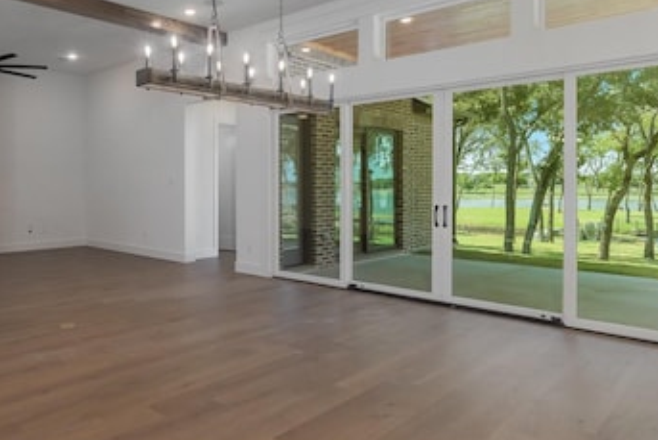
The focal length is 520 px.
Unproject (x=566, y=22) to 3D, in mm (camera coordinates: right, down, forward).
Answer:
(2233, -1936, 5558)

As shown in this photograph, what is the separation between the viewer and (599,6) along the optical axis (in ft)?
17.6

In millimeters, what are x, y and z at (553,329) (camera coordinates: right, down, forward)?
(1975, 986, 5361)

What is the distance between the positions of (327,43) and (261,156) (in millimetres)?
1772

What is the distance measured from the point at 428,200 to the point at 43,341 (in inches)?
171

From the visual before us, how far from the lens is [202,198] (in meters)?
8.90

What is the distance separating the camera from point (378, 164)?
685 cm

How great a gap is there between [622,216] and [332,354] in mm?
2988

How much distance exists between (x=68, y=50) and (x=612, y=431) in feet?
28.0

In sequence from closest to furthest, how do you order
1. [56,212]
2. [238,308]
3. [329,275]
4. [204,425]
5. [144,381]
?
[204,425] → [144,381] → [238,308] → [329,275] → [56,212]

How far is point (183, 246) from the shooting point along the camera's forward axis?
8.54 m

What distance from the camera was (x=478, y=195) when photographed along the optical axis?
19.7 feet

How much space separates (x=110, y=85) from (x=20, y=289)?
4973 mm

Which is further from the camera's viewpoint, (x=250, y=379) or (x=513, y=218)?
(x=513, y=218)

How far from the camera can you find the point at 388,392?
11.7 feet

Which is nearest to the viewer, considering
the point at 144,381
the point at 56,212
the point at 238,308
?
the point at 144,381

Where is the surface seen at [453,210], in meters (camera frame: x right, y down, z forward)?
(1.29, -0.12, 6.09)

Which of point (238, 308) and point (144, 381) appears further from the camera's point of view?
point (238, 308)

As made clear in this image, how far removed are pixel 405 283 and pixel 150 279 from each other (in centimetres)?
334

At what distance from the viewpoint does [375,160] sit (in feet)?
22.5

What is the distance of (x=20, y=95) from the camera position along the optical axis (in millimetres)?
8949

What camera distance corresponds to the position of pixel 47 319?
15.5 feet

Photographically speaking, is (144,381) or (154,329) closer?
(144,381)
